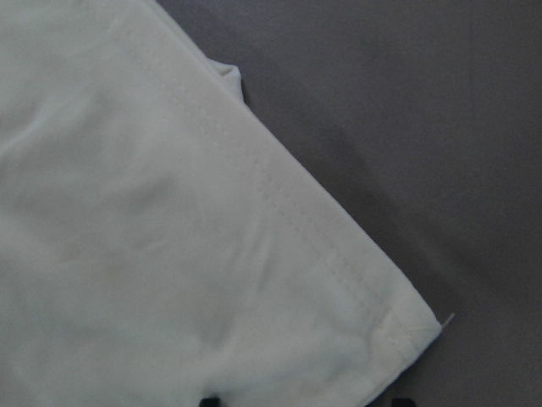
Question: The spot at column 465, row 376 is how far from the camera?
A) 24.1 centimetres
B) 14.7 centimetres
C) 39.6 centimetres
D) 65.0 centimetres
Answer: B

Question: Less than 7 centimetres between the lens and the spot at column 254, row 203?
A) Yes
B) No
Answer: B

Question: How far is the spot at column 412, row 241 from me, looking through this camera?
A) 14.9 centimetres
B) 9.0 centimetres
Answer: A

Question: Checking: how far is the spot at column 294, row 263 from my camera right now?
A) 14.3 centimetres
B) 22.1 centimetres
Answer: A

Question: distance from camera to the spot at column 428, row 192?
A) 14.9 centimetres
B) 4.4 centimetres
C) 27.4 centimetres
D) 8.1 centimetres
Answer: A

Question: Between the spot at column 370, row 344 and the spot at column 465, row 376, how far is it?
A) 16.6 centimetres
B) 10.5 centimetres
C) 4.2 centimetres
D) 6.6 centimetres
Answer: C

